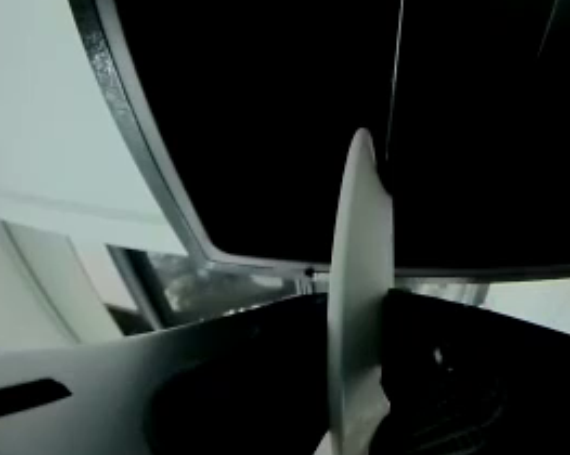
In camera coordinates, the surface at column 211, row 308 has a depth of 1494 mm.
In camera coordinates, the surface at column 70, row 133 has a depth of 661 mm.
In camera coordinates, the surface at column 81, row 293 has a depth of 1534 mm.
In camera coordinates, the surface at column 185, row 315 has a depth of 1568 mm.
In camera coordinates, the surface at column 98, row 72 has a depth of 160 mm.
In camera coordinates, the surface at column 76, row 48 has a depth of 505 mm.
